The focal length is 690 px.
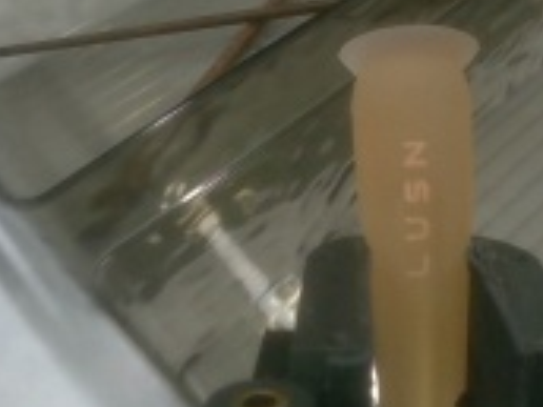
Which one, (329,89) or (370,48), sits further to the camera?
(329,89)

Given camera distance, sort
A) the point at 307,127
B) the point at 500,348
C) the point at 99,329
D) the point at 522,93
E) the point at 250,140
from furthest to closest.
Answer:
the point at 522,93, the point at 99,329, the point at 250,140, the point at 307,127, the point at 500,348

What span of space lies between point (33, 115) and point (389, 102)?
0.915ft

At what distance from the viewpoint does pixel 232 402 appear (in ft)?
0.220

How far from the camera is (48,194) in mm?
206

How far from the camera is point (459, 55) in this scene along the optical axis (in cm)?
8.2

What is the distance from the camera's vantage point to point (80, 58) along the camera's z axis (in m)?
0.348

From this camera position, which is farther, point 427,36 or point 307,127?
point 307,127

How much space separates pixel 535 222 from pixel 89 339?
17.6cm

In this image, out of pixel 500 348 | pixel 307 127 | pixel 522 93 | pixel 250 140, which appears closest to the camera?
pixel 500 348

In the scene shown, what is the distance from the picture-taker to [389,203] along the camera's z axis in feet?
0.263

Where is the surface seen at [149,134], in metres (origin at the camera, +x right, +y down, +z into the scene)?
(-0.036, -0.021, 0.216)

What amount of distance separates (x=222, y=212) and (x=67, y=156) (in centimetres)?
12.7

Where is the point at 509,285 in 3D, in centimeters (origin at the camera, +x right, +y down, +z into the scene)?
(2.8, 1.0, 7.8)

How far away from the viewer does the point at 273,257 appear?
24.5 centimetres

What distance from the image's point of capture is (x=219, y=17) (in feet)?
1.114

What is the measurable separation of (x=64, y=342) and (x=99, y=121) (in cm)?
10.6

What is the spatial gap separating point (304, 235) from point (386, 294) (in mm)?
168

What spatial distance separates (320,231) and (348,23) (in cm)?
7.6

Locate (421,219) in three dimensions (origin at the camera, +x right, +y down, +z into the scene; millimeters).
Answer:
(18, 2, 79)

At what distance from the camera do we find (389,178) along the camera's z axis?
3.14 inches

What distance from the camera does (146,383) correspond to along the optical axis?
9.81 inches

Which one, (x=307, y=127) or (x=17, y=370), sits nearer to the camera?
(x=307, y=127)
